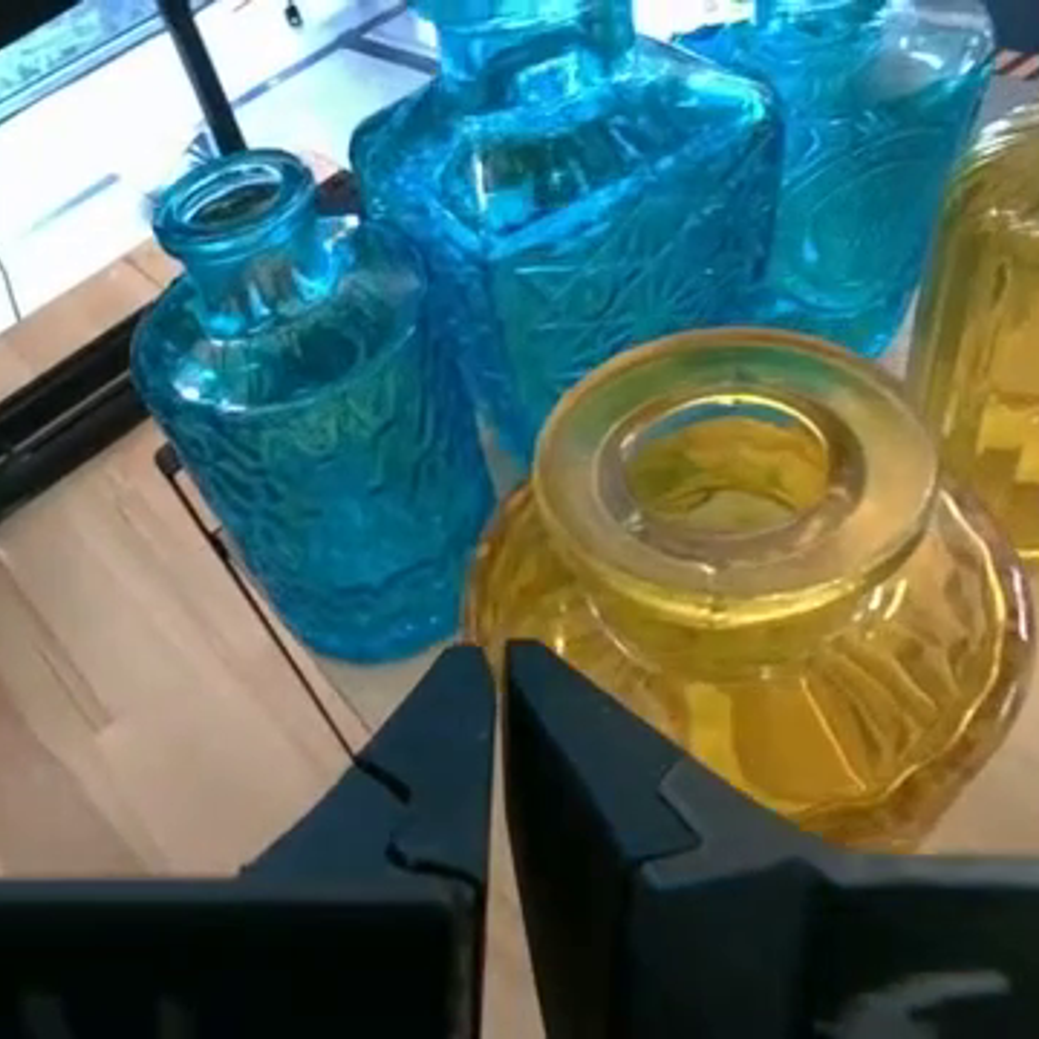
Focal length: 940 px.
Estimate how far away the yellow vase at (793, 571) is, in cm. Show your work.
True size: about 6.4 cm
Edge pixels: (542, 436), (1020, 693)
Size in pixels = sqrt((1020 - 542)^2 + (693 - 436)^2) = 543 px
Distance = focal length * true size / size in pixels = 940 * 6.4 / 543 = 11.1 cm
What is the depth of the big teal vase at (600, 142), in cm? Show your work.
True size: about 6.4 cm
Edge pixels: (427, 264), (711, 66)
Size in pixels = sqrt((711 - 427)^2 + (264 - 66)^2) = 346 px
Distance = focal length * true size / size in pixels = 940 * 6.4 / 346 = 17.4 cm
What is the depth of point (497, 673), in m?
0.10
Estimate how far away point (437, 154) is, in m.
0.18
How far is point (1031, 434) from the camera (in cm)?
17.3
